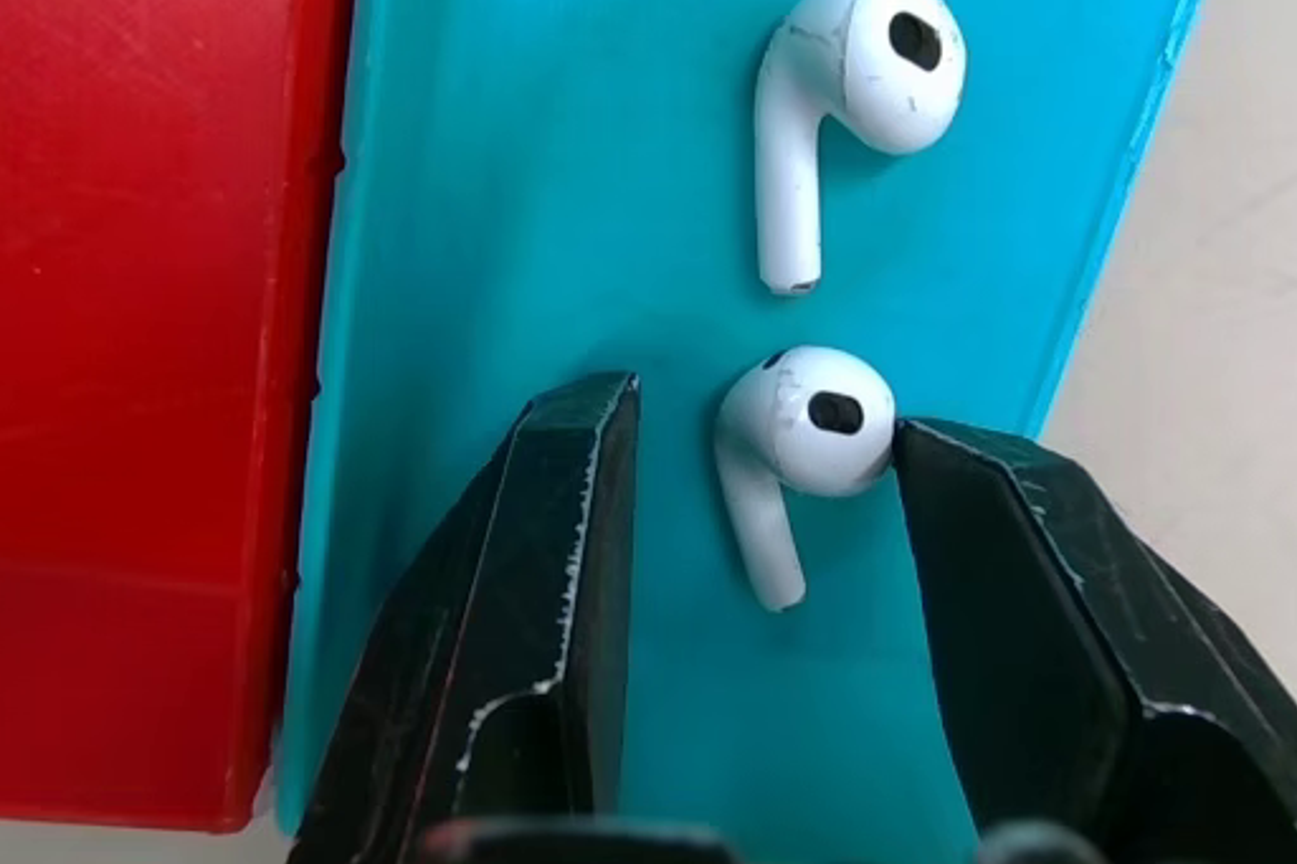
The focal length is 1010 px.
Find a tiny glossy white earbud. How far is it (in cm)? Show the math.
Location: (791, 449)
Endpoints: (737, 537), (854, 357)
Size in pixels = √((854 − 737)² + (537 − 357)²) = 215 px
Physical size ≈ 2.3 cm
Depth = focal length × physical size / size in pixels = 1010 × 2.3 / 215 = 10.8 cm
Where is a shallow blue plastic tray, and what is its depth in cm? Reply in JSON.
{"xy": [530, 77], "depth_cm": 9.5}
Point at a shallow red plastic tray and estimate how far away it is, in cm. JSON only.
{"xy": [102, 277], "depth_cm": 9.4}
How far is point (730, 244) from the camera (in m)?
0.10
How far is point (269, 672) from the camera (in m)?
0.09
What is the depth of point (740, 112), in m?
0.10
